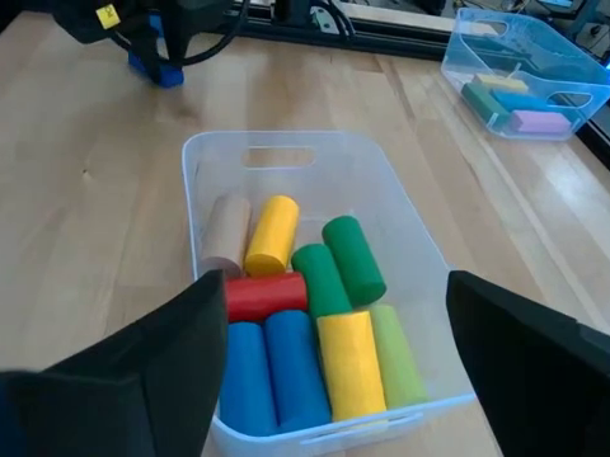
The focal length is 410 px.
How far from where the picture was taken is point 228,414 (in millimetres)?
210

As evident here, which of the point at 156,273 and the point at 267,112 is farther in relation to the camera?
the point at 267,112

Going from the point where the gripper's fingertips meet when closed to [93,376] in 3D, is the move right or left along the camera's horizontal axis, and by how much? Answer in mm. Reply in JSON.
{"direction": "left", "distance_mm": 40}

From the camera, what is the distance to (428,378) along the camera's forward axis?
26.4cm

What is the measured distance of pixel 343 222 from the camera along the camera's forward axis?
31.0cm

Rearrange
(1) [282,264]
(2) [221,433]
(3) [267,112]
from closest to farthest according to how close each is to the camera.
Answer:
(2) [221,433] < (1) [282,264] < (3) [267,112]

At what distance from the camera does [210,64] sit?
49.9cm

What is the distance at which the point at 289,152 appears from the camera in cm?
33.9

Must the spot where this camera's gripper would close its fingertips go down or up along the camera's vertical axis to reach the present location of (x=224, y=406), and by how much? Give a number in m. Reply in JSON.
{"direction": "down", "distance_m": 0.075}

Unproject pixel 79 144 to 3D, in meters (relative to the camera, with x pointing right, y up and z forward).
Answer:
(-0.201, 0.075, 0.363)

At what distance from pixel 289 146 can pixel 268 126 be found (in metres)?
0.144

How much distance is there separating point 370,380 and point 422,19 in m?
0.668

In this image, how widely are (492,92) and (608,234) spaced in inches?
8.24

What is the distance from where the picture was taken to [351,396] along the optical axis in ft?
0.705

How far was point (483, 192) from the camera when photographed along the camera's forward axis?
1.379 feet

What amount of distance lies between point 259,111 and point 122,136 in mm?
145

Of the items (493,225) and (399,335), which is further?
(493,225)

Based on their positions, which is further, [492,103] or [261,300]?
[492,103]

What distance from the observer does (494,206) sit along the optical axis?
40.7 cm

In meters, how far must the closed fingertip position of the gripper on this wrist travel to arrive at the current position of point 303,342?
0.136

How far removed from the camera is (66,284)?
0.268 metres

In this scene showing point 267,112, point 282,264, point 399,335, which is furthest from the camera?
point 267,112

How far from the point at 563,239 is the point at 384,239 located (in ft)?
0.683

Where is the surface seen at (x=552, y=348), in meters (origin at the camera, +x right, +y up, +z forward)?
(0.040, -0.019, 0.067)

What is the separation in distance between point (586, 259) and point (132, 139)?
43.3cm

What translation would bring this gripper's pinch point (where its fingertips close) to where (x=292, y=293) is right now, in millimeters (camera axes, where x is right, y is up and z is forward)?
(-17, -23, 150)

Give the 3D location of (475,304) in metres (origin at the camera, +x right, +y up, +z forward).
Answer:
(0.037, -0.016, 0.090)
